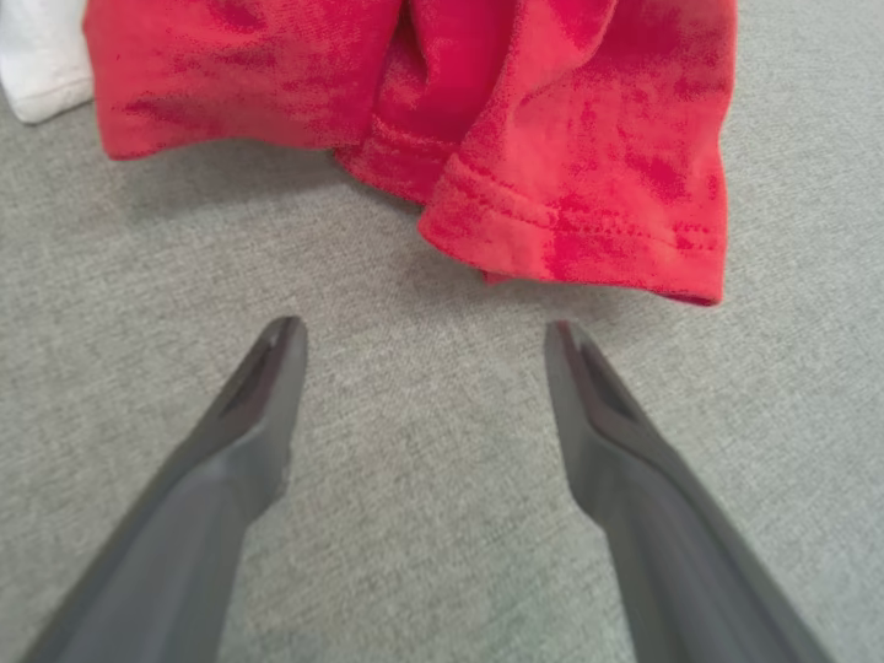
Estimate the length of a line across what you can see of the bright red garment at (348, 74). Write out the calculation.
Physical size ≈ 13.0 cm
Edge pixels: (95, 74), (732, 74)
Apparent size = 732 − 95 = 637 px
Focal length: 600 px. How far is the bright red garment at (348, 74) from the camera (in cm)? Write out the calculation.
Distance = focal length × physical size / apparent size = 600 × 13.0 / 637 = 12.2 cm
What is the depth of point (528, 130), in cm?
11.9
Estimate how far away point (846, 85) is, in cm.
28.9
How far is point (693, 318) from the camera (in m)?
0.163
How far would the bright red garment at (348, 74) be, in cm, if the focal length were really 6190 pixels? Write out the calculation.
Distance = focal length × physical size / apparent size = 6190 × 13.0 / 637 = 126.3 cm
